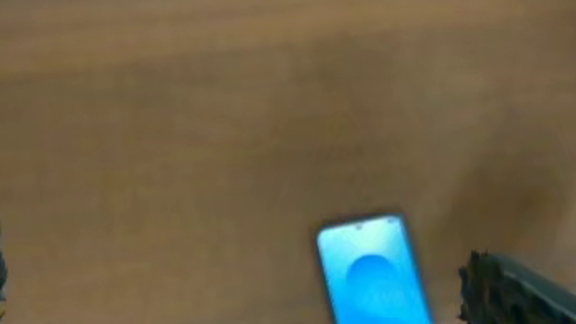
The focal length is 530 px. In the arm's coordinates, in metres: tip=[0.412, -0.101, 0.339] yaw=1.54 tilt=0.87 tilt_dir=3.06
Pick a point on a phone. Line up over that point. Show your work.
Phone: at (382, 316)
Going straight down, the gripper lands at: (212, 309)
Error right in the picture ≈ 0.134 m
Error up in the picture ≈ -0.005 m
Picture right, in the arm's axes = (cos(yaw), sin(yaw)) = (cos(1.54), sin(1.54)) = (0.031, 1.000)
Picture up, in the arm's axes = (-sin(yaw), cos(yaw)) = (-1.000, 0.031)
Move = error right × picture right + error up × picture up = 0.134 × (0.031, 1.000) + (-0.005) × (-1.000, 0.031) = (0.009, 0.134) m
New position = tip + move = (0.412, -0.101) + (0.009, 0.134) = (0.421, 0.033) m
Length of the move = √(0.009² + 0.134²) = 0.134 m
Lined up before moving (within 0.02 m)? 0.134 ≥ 0.02, so no
